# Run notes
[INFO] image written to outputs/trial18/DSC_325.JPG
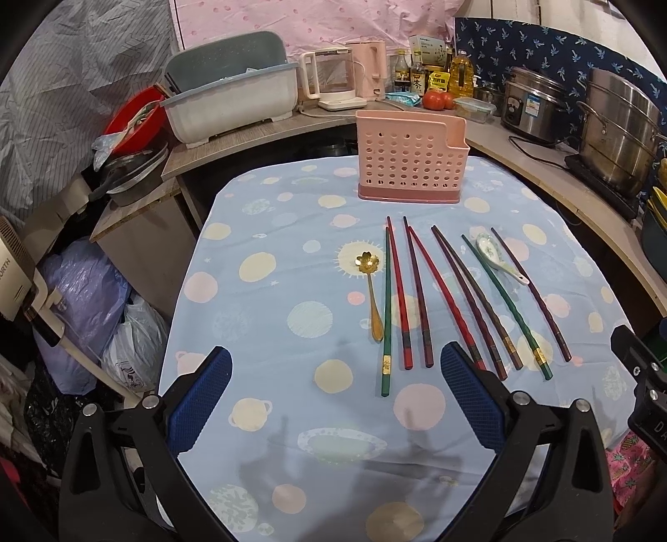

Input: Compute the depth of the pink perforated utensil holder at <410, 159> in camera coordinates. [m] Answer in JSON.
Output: {"result_m": 0.369}
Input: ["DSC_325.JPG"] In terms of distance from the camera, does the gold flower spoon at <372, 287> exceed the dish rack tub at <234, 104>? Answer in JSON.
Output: {"result": false}
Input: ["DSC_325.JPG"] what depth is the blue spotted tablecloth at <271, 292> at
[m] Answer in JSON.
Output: {"result_m": 0.306}
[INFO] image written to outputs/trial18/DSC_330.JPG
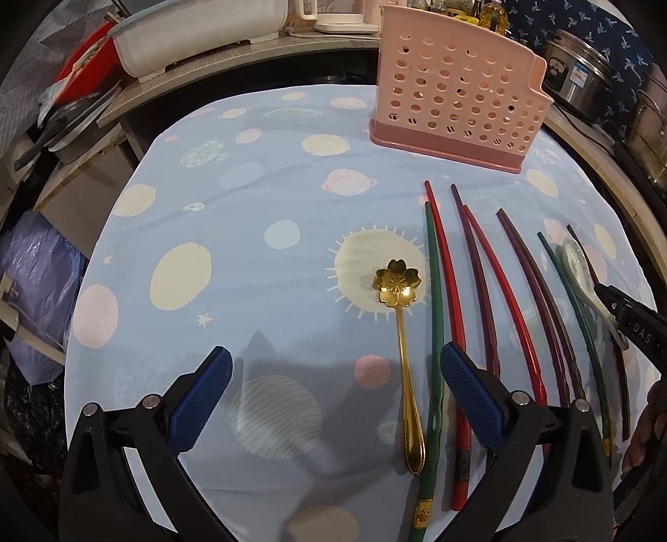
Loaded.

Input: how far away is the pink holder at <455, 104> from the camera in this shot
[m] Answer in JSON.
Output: {"result_m": 0.185}
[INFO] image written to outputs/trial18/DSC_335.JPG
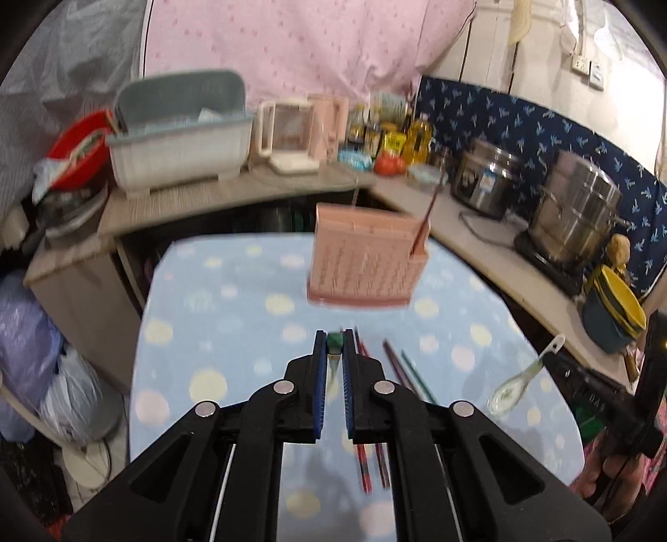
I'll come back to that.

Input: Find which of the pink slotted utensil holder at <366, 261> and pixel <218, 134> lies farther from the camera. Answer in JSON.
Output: {"result": "pixel <218, 134>"}
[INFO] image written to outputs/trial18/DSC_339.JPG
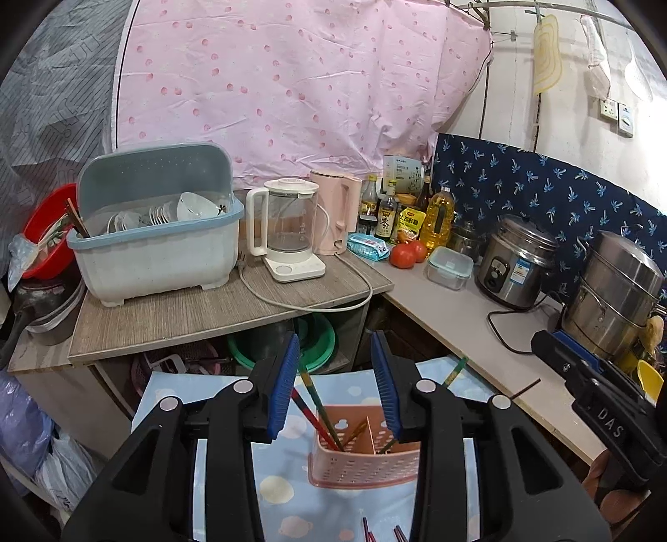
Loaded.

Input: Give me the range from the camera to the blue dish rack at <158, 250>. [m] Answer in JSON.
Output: {"result_m": 0.412}
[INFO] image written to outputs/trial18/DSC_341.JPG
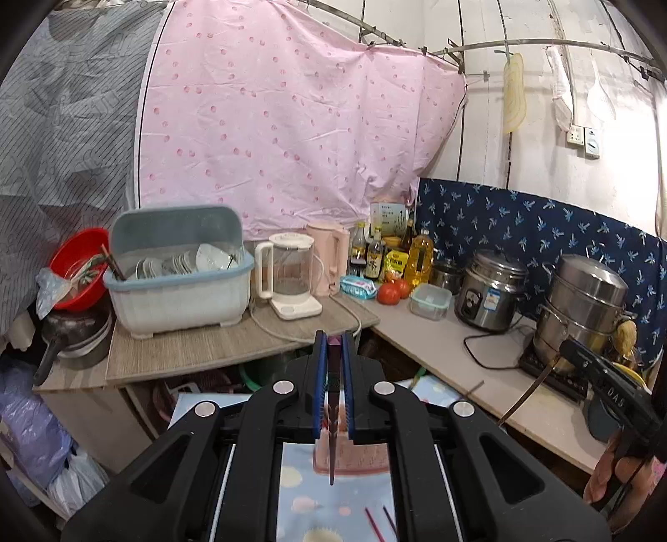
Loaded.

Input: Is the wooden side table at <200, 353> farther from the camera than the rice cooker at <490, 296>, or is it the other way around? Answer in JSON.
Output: {"result": "rice cooker"}
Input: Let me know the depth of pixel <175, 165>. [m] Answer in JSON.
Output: {"result_m": 0.637}
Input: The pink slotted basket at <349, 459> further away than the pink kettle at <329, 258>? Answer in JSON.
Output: {"result": false}
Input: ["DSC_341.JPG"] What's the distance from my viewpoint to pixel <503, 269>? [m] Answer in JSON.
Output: {"result_m": 0.734}
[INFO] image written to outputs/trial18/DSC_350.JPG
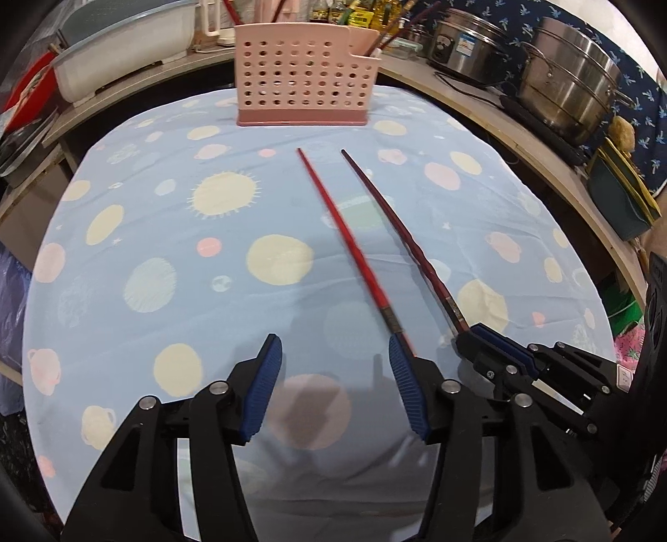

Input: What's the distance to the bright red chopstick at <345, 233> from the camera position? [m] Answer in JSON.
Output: {"result_m": 0.204}
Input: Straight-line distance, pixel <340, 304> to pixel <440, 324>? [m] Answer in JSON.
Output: {"result_m": 0.074}
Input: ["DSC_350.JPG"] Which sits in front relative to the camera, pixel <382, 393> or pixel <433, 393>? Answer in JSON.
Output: {"result": "pixel <433, 393>"}
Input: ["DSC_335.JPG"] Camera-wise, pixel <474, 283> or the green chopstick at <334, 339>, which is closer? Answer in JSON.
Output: {"result": "green chopstick at <334, 339>"}
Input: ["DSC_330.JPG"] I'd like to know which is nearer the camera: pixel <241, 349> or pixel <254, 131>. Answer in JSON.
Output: {"result": "pixel <241, 349>"}
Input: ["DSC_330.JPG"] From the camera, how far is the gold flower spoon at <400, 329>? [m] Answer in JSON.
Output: {"result_m": 0.141}
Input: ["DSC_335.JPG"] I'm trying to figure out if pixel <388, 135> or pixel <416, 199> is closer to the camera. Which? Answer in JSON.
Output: {"result": "pixel <416, 199>"}
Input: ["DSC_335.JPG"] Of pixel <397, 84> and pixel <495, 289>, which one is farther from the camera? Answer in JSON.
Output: {"result": "pixel <397, 84>"}
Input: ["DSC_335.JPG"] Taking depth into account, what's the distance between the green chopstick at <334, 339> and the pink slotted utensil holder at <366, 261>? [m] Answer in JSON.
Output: {"result_m": 0.266}
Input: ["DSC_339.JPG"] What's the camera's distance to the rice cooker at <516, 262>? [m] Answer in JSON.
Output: {"result_m": 0.626}
